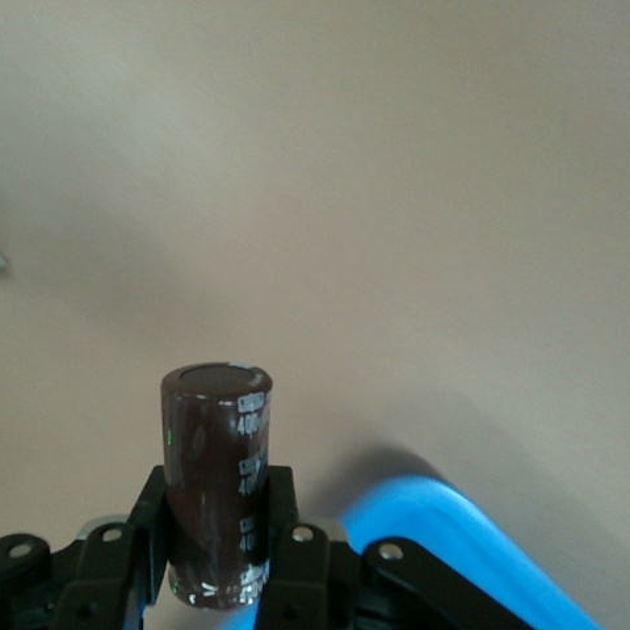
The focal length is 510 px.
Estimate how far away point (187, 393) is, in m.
0.128
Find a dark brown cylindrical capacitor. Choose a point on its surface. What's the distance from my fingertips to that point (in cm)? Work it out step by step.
Where the fingertips would meet: at (220, 512), depth ~ 16.4 cm
Dark brown cylindrical capacitor: at (214, 453), depth ~ 12.7 cm
Ahead = object depth - fingertip depth = 12.7 - 16.4 = -3.7 cm
Right of the fingertips ~ 0.1 cm
Down from the fingertips ~ -2.9 cm
Straight-line distance = sqrt(ahead**2 + right**2 + down**2) = sqrt((-3.7)**2 + 0.1**2 + (-2.9)**2) = 4.7 cm
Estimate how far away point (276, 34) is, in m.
0.299
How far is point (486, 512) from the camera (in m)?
0.306
